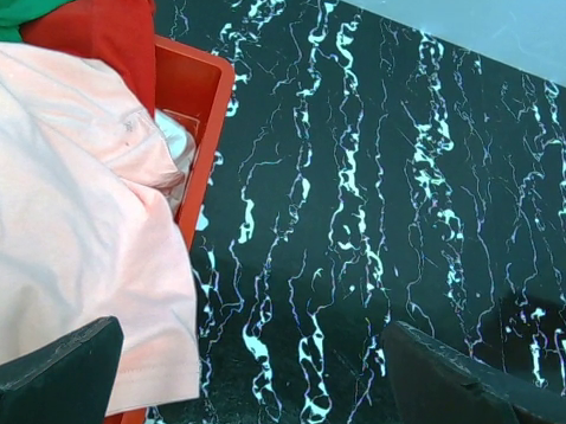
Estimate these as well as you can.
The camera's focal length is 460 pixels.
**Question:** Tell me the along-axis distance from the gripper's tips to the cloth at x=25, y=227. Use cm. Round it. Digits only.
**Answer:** 12

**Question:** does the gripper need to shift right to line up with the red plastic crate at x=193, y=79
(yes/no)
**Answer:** No

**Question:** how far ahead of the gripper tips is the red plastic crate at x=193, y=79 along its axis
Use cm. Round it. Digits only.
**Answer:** 35

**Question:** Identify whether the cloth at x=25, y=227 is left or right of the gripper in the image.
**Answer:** left

